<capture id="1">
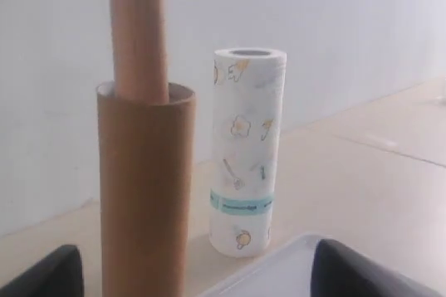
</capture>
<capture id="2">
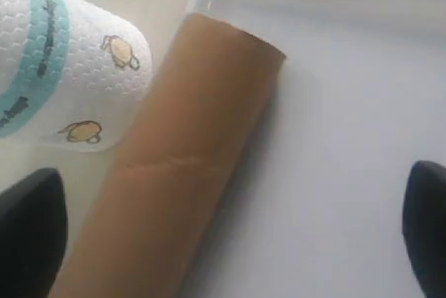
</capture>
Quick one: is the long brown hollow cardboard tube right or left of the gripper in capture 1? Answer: left
